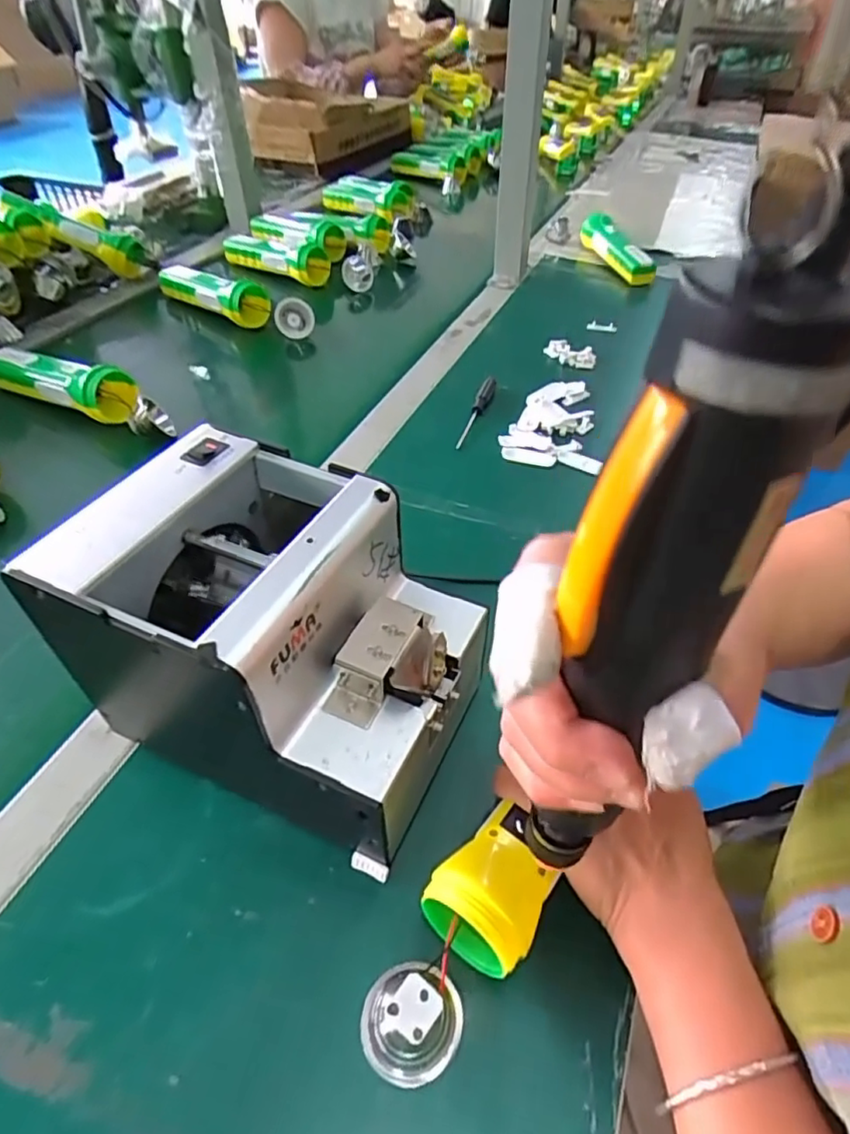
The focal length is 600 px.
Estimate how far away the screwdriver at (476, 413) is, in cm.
59.1
